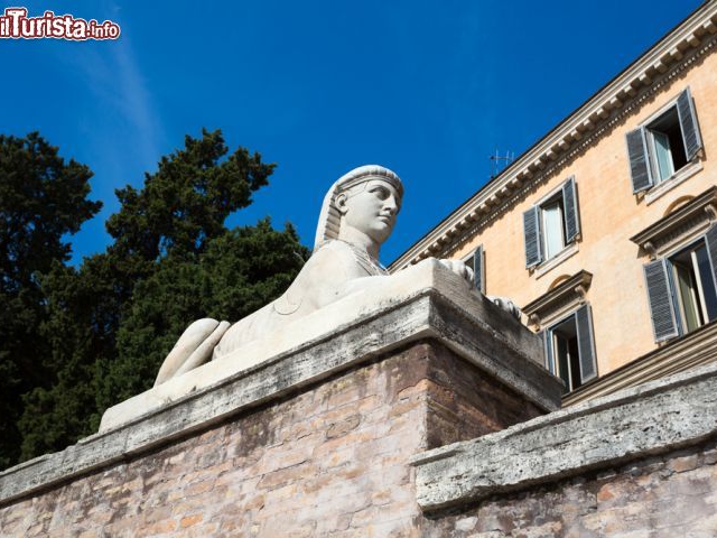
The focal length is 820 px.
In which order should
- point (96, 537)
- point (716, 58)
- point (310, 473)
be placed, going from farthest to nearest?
1. point (716, 58)
2. point (96, 537)
3. point (310, 473)

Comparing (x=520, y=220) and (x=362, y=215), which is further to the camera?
(x=520, y=220)

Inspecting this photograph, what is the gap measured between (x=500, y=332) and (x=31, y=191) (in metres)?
18.4

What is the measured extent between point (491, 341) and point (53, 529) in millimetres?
3773

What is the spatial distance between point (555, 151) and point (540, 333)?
4.35 m

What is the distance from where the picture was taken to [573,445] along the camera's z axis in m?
3.61

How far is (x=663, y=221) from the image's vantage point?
14616mm

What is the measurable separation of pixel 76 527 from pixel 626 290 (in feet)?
37.6

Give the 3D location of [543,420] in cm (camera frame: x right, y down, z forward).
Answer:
(85, 69, 376)

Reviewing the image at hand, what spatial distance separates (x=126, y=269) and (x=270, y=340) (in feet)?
41.6

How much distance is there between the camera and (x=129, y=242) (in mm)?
18510

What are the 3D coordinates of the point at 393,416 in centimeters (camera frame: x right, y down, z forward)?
(19, 81, 454)

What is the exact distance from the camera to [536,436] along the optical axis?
149 inches

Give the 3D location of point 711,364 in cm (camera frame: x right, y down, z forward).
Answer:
(144, 39, 337)

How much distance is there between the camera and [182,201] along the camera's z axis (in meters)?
18.4

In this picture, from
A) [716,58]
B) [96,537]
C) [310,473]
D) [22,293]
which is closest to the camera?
[310,473]

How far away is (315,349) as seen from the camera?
17.2 feet

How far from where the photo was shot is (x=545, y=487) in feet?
12.0

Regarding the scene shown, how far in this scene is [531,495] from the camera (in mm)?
3697

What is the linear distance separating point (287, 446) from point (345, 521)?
79 centimetres

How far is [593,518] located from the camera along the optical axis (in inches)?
135

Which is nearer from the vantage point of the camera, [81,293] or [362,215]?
[362,215]

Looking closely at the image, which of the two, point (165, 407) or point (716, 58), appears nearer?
point (165, 407)
